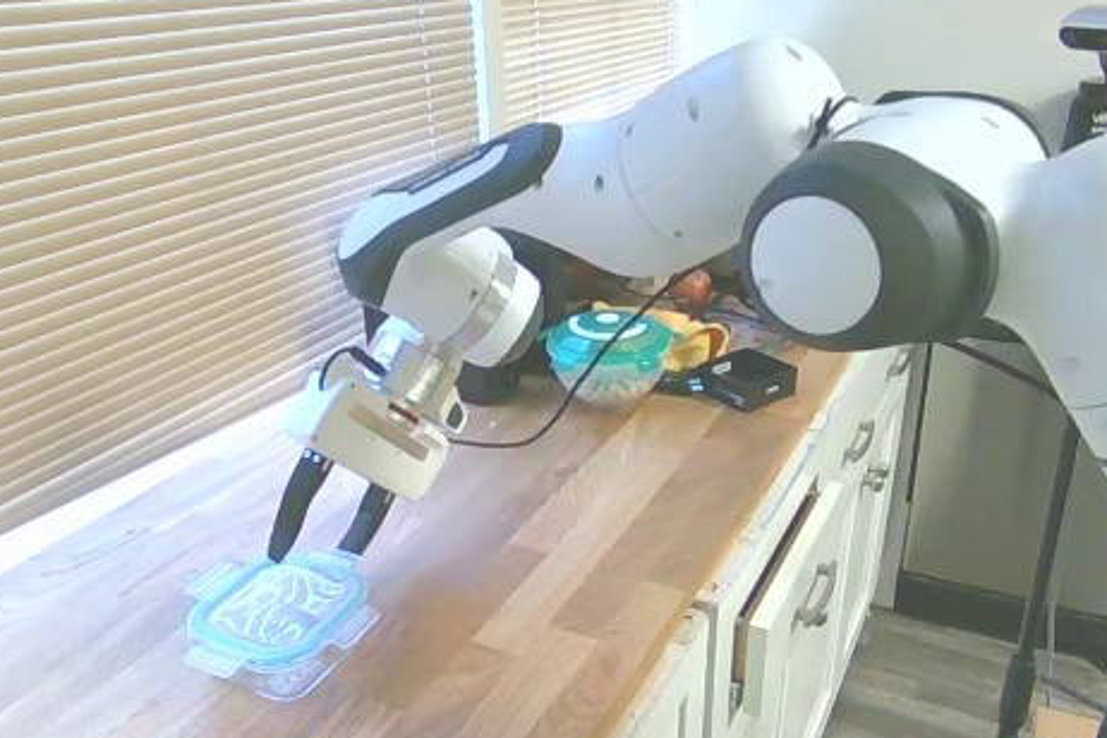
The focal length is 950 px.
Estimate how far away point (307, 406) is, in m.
0.79
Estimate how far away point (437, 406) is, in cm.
87.0
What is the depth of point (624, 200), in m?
0.59
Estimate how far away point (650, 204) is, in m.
0.58
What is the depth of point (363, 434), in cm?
83.8
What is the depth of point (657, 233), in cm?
59.5
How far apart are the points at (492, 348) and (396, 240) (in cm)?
12.8
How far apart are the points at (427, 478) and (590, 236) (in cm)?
38.3
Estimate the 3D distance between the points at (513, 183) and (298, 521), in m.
0.36
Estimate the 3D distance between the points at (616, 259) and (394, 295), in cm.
19.7
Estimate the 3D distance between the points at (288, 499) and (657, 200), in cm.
42.5
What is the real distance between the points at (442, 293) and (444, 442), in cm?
21.6
